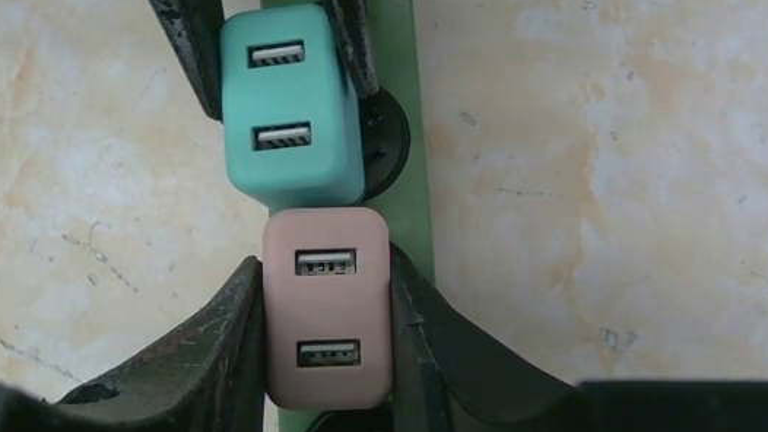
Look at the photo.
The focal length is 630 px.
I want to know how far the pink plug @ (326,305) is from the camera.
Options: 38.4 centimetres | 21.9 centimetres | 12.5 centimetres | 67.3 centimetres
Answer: 12.5 centimetres
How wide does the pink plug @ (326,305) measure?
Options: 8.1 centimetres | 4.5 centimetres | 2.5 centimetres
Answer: 2.5 centimetres
